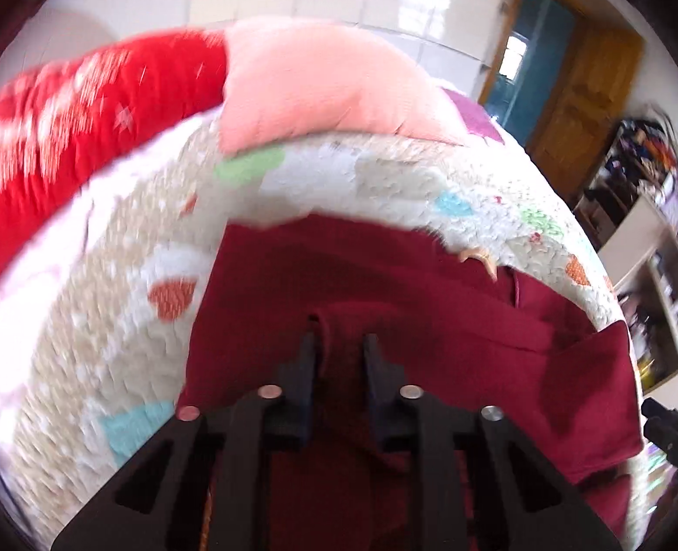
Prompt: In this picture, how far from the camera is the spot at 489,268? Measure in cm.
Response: 22.0 cm

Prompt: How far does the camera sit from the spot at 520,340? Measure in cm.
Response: 17.3 cm

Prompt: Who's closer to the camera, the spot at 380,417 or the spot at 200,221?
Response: the spot at 380,417

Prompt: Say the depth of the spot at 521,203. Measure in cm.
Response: 34.2 cm

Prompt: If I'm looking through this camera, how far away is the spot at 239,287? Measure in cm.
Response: 16.3 cm

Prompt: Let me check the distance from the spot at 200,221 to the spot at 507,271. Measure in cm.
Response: 30.2 cm

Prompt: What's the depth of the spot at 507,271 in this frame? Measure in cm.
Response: 23.4 cm

